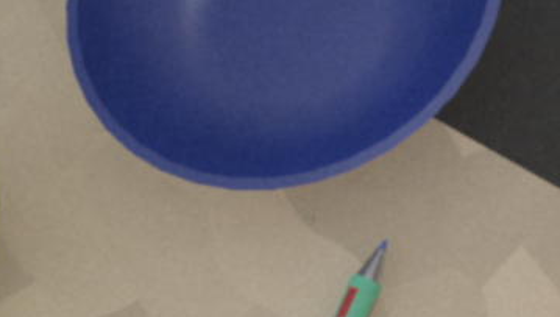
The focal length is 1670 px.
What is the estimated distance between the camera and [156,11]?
0.429 m

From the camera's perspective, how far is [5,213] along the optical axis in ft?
1.400

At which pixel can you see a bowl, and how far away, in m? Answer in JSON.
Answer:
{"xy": [281, 11], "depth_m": 0.424}

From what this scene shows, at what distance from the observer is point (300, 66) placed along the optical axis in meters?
0.416

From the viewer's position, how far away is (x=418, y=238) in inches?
15.51

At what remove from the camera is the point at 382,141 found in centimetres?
37.8

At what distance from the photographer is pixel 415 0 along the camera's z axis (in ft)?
1.360
